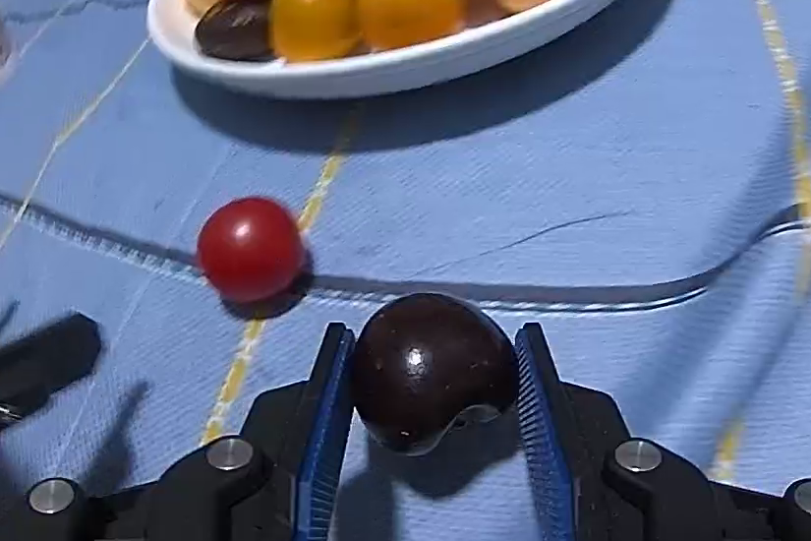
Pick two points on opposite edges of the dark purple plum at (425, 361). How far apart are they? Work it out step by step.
True size ~ 2.8 cm
Opposite edges: (393, 300), (459, 426)
Size in pixels = sqrt((459 - 393)**2 + (426 - 300)**2) = 142 px
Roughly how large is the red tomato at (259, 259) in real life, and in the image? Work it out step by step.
True size ~ 3.3 cm
Opposite edges: (213, 213), (293, 293)
Size in pixels = sqrt((293 - 213)**2 + (293 - 213)**2) = 113 px
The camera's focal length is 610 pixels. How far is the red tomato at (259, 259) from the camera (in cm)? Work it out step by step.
Depth = focal length * true size / size in pixels = 610 * 3.3 / 113 = 17.8 cm
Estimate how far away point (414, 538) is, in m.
0.123
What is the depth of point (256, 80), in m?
0.196
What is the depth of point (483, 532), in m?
0.121
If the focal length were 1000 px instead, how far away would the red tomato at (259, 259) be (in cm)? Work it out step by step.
Depth = focal length * true size / size in pixels = 1000 * 3.3 / 113 = 29.2 cm
